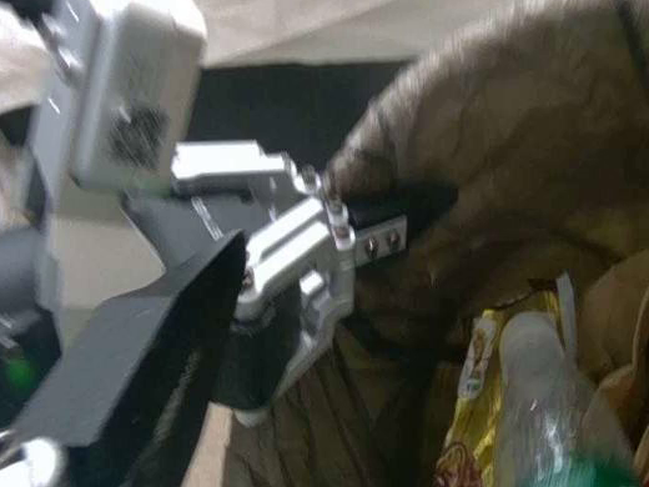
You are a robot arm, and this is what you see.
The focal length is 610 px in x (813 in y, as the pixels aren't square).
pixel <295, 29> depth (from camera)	570 mm
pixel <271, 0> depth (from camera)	559 mm
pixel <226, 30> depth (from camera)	628 mm
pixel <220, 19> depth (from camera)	615 mm
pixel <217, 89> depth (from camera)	748 mm
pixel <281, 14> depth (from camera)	566 mm
